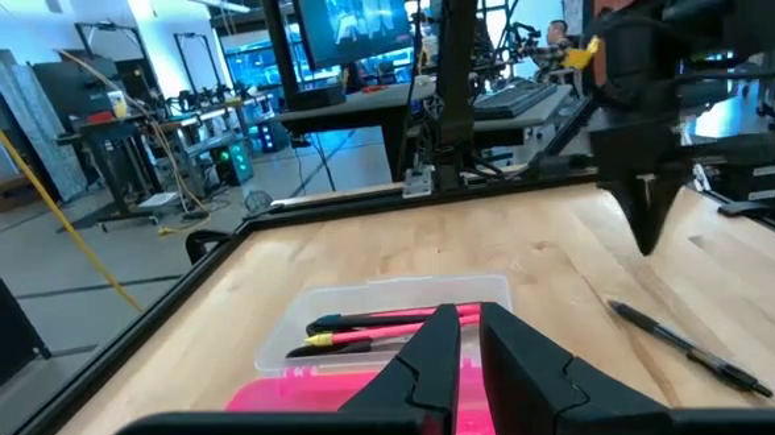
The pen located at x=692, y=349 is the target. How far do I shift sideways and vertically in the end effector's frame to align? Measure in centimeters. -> 19.6 centimeters to the right and 13.5 centimeters down
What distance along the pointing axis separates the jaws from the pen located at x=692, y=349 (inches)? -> approx. 7.2 inches
